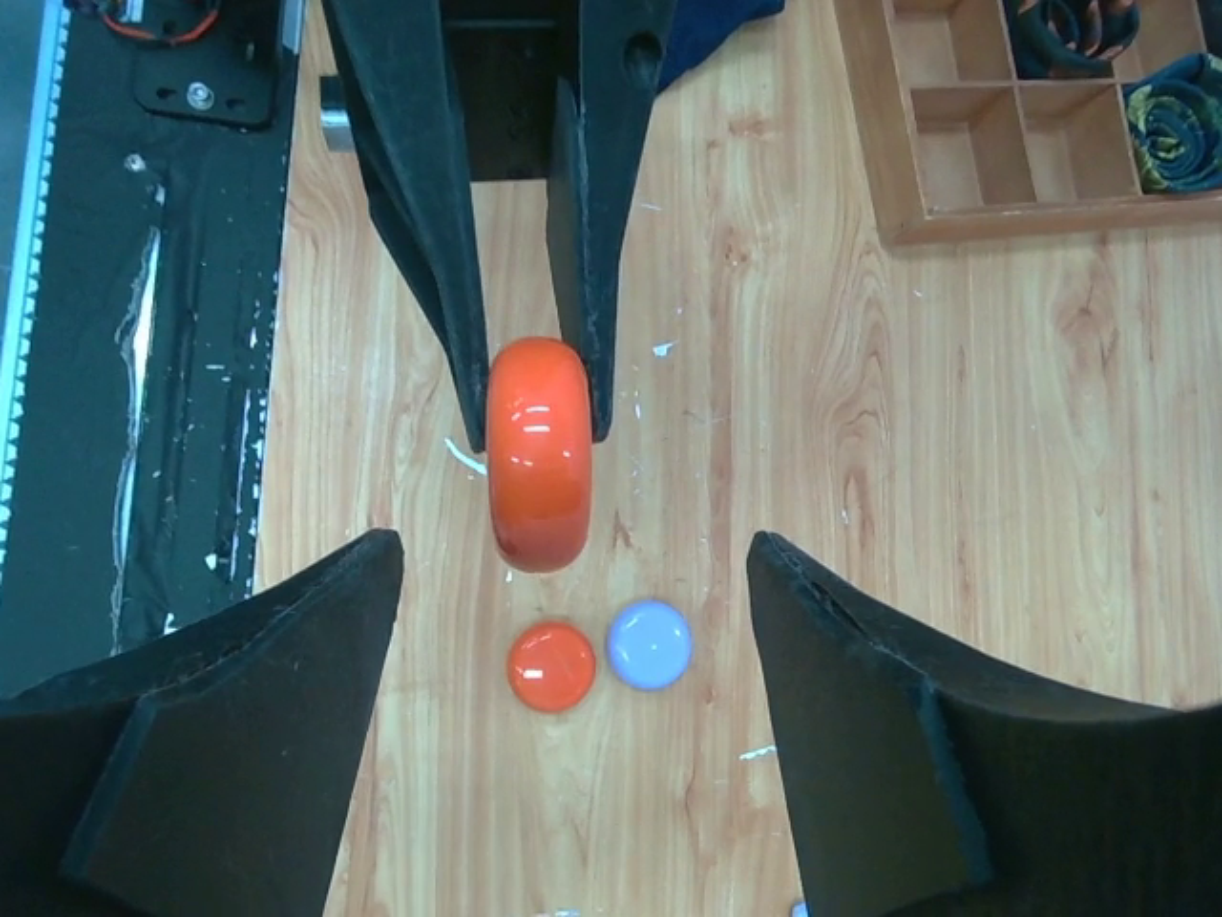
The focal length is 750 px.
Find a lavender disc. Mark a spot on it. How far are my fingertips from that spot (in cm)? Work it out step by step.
Where the fingertips would meet: pixel (573, 551), depth ≈ 14.9 cm
Lavender disc: pixel (650, 644), depth ≈ 42.2 cm
Forward = object depth - fingertip depth = 42.2 - 14.9 = 27.3 cm
Right of the fingertips ≈ 3.2 cm
Down from the fingertips ≈ 8.9 cm
Straight-line distance = √(forward² + right² + down²) = √(27.3² + 3.2² + 8.9²) = 28.9 cm
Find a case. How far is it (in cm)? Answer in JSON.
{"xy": [974, 149], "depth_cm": 52.6}
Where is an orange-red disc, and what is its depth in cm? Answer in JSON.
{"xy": [550, 667], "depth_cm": 40.7}
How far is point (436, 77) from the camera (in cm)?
13.7
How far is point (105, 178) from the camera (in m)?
0.40
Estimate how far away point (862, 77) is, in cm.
50.1
